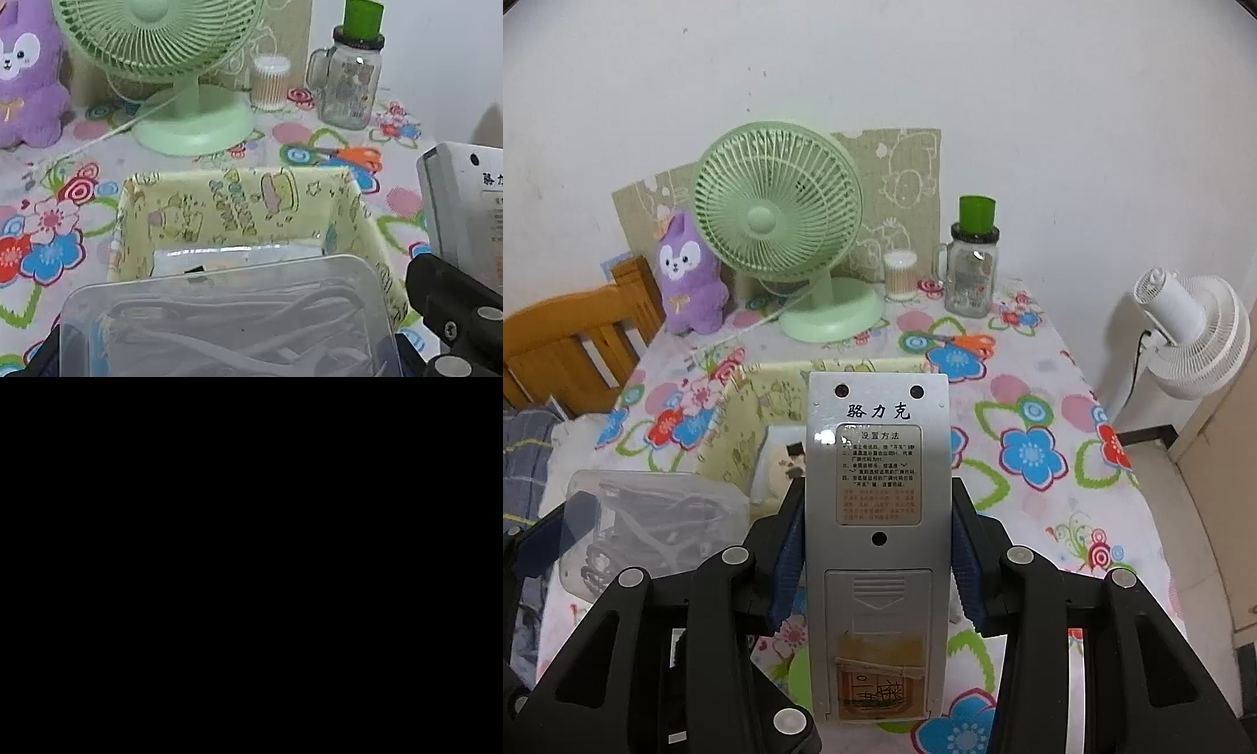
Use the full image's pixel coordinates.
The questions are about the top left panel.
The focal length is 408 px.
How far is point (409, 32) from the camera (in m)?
0.61
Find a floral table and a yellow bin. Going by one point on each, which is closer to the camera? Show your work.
Floral table: pixel (5, 221), depth ≈ 43.2 cm
Yellow bin: pixel (243, 201), depth ≈ 35.4 cm
Depths: 35.4 < 43.2
Answer: yellow bin
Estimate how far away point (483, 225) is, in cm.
10.6
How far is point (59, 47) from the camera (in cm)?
49.2
